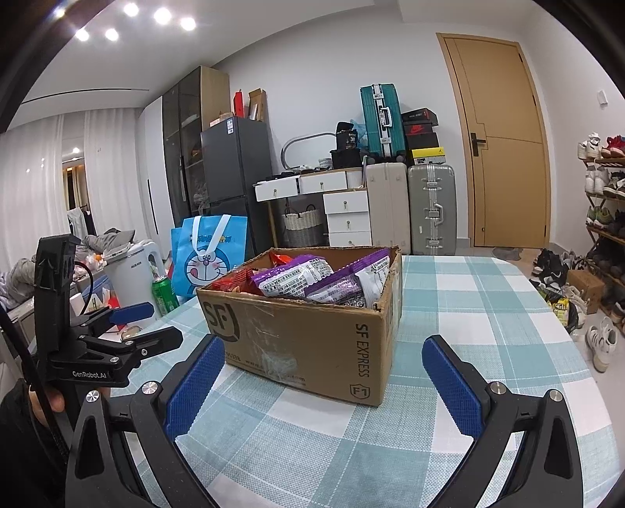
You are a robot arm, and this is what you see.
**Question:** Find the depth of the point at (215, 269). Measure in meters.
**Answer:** The camera is 0.731 meters from the point at (215, 269).

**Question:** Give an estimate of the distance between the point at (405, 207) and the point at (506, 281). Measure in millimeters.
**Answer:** It's about 1550 millimeters.

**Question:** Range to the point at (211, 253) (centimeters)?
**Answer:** Maybe 72.2 centimeters.

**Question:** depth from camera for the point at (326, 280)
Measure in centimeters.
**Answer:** About 18.5 centimeters.

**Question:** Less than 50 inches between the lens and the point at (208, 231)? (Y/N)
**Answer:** Y

